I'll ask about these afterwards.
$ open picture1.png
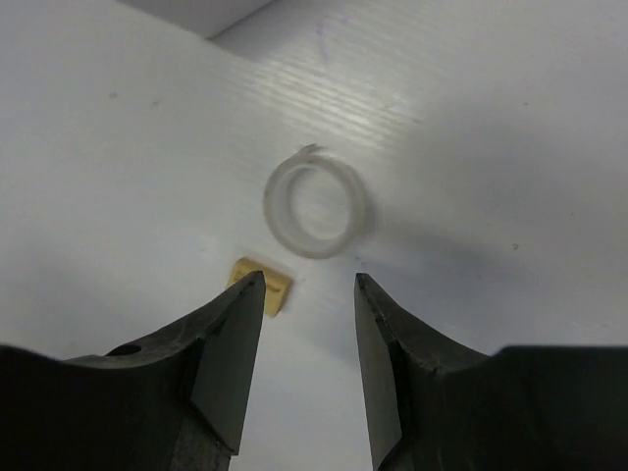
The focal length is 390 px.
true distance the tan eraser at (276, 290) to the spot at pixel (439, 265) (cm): 9
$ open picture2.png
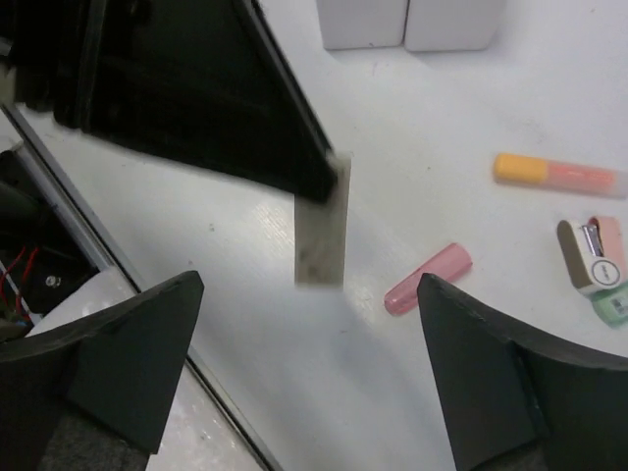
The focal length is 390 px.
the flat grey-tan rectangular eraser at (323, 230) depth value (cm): 15
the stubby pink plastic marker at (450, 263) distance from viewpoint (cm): 34
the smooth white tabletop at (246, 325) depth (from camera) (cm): 35
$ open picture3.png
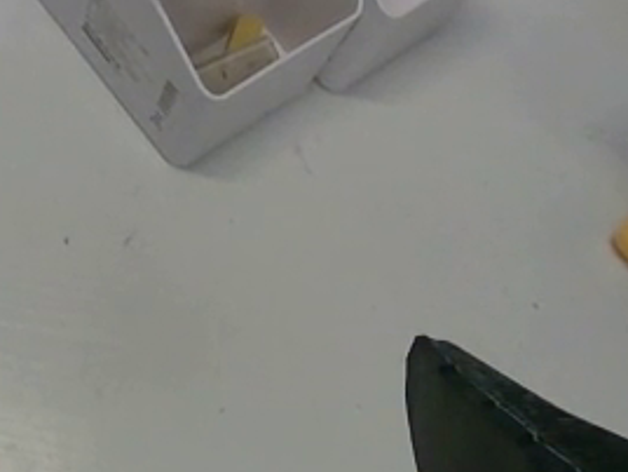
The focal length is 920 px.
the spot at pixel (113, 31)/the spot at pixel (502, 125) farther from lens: spot at pixel (502, 125)
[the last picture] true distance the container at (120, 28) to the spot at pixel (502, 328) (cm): 23
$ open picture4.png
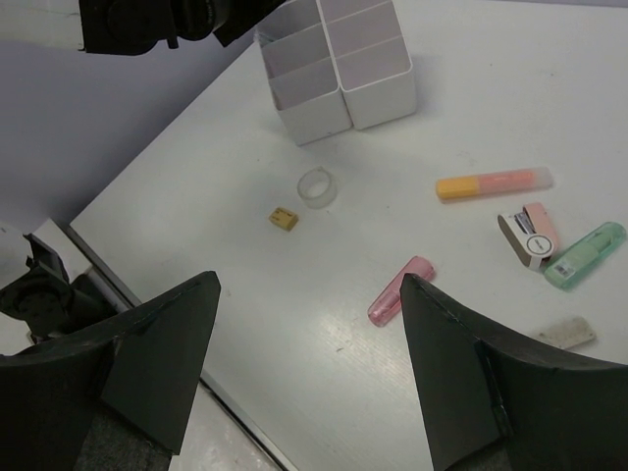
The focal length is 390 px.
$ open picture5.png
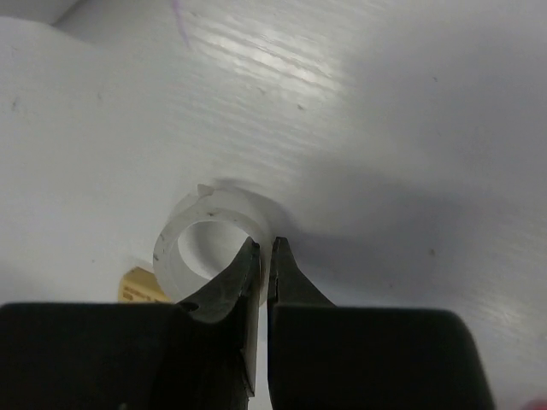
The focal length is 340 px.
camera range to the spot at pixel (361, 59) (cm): 12
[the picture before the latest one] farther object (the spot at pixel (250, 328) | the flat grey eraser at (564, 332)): spot at pixel (250, 328)
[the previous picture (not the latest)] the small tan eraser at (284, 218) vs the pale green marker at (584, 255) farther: small tan eraser
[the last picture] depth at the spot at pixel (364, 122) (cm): 13
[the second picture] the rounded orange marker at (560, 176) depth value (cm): 35
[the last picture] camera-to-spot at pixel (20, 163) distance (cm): 17
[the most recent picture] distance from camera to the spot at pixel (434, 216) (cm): 13
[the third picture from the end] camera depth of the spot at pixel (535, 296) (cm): 48
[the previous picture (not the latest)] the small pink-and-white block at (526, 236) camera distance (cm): 36
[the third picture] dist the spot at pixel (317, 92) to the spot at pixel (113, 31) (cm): 12
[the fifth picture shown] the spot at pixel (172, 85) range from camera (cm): 14
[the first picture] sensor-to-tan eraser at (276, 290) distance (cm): 21
